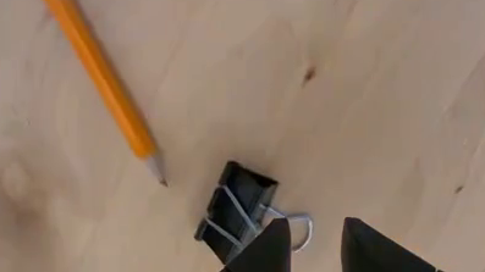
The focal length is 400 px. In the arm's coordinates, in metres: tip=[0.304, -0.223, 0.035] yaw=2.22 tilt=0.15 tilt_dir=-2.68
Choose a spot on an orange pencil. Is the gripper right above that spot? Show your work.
Orange pencil: pixel (89, 50)
Where the gripper would land: (293, 195)
Error right in the image: about -0.069 m
Error up in the image: about 0.053 m
Image right, in the arm's axes = (cos(yaw), sin(yaw)) = (cos(2.22), sin(2.22)) = (-0.605, 0.797)
Image up, in the arm's axes = (-sin(yaw), cos(yaw)) = (-0.797, -0.605)
Move = error right * image right + error up * image up = -0.069 * (-0.605, 0.797) + 0.053 * (-0.797, -0.605) = (0.000, -0.087) m
Target = tip + move = (0.304, -0.223) + (0.000, -0.087) = (0.304, -0.310) m
Distance to move = sqrt(0.000^2 + (-0.087)^2) = 0.087 m
Lined up (within 0.02 m)? 0.087 >= 0.02, so no
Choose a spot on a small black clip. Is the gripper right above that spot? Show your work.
Small black clip: pixel (237, 210)
Where the gripper would land: (293, 195)
Error right in the image: about -0.021 m
Error up in the image: about -0.004 m
Image right, in the arm's axes = (cos(yaw), sin(yaw)) = (cos(2.22), sin(2.22)) = (-0.605, 0.797)
Image up, in the arm's axes = (-sin(yaw), cos(yaw)) = (-0.797, -0.605)
Move = error right * image right + error up * image up = -0.021 * (-0.605, 0.797) + (-0.004) * (-0.797, -0.605) = (0.016, -0.014) m
Target = tip + move = (0.304, -0.223) + (0.016, -0.014) = (0.320, -0.237) m
Distance to move = sqrt(0.016^2 + (-0.014)^2) = 0.021 m
Lined up (within 0.02 m)? 0.021 >= 0.02, so no
